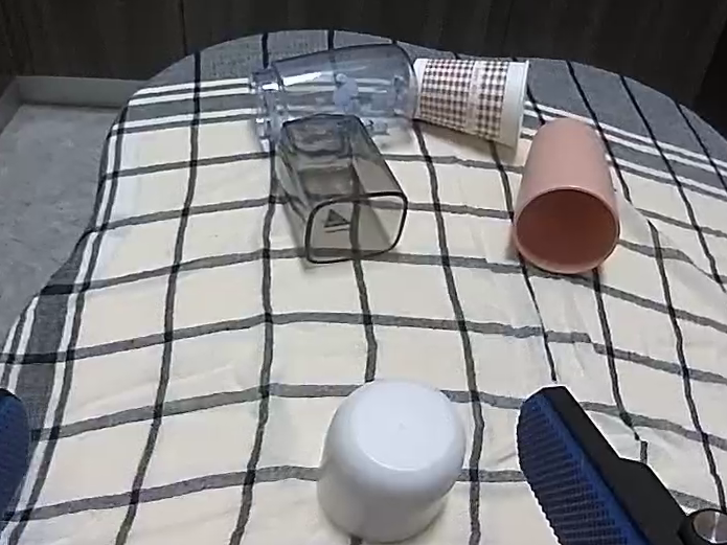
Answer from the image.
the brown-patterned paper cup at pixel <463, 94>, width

About 5.8 centimeters.

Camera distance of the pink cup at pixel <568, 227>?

About 41.7 centimeters.

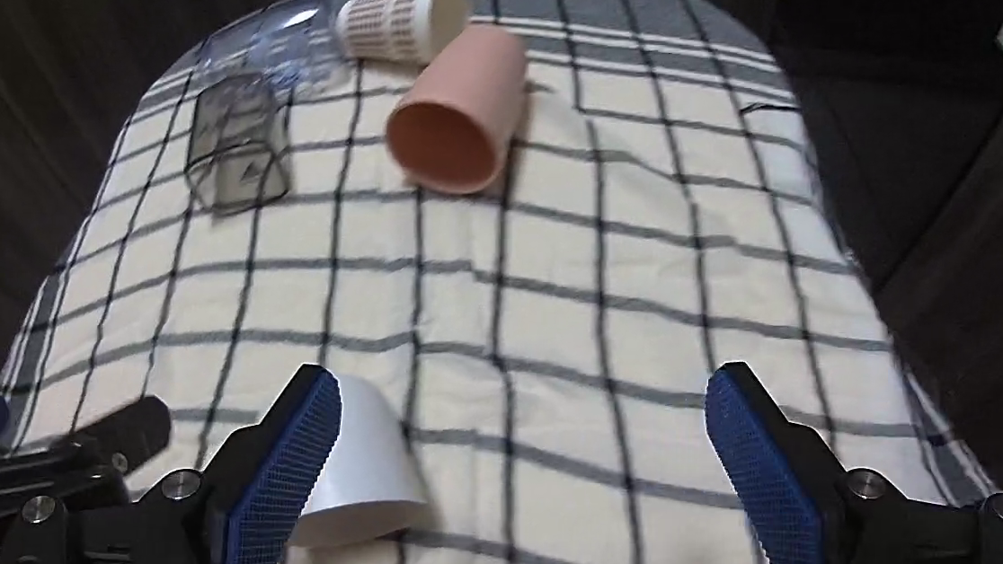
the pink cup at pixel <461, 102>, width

About 6.7 centimeters.

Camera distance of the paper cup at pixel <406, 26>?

About 38.8 centimeters.

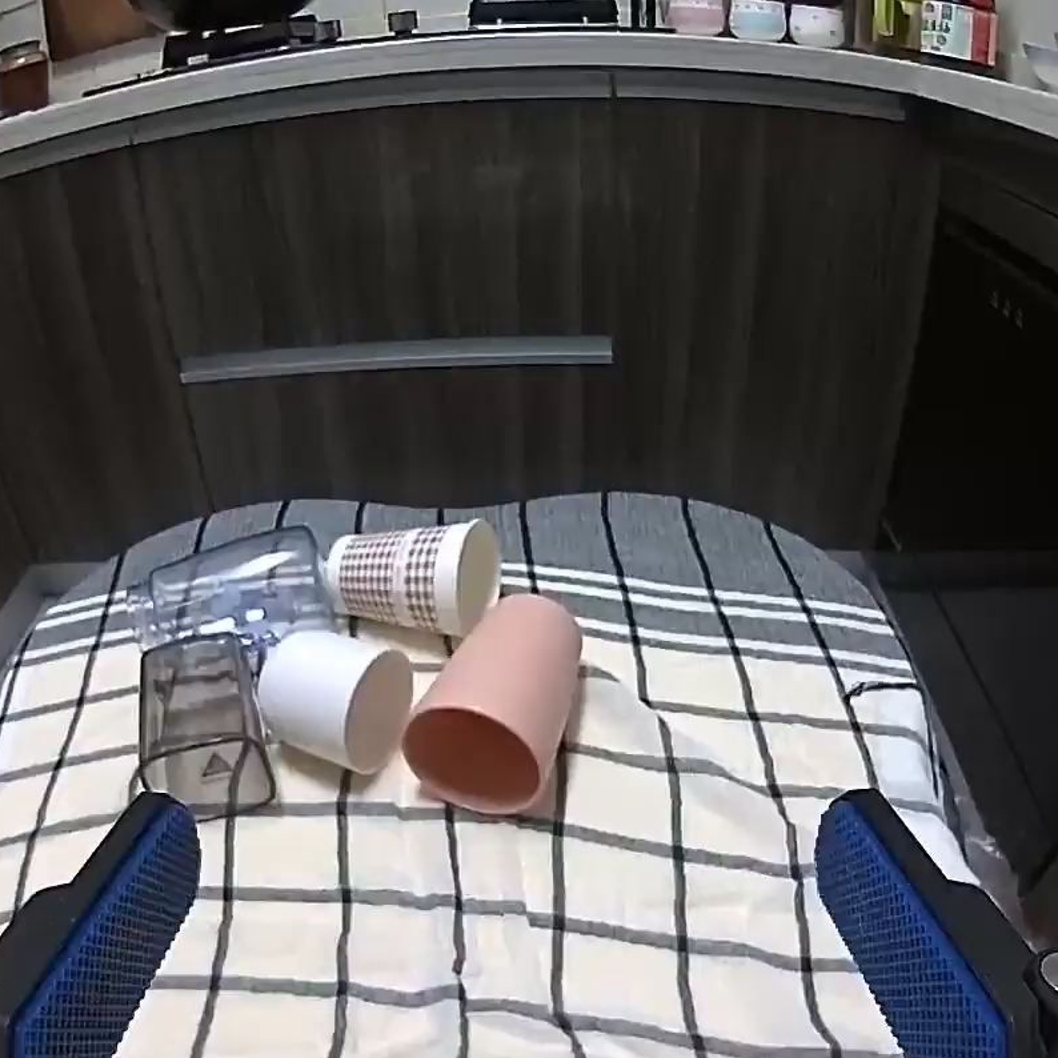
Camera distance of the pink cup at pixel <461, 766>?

About 41.3 centimeters.

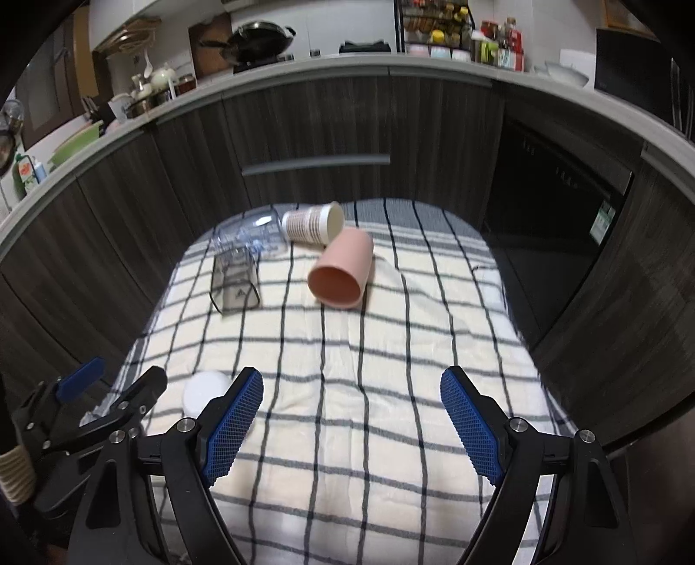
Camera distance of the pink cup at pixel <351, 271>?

About 31.5 centimeters.

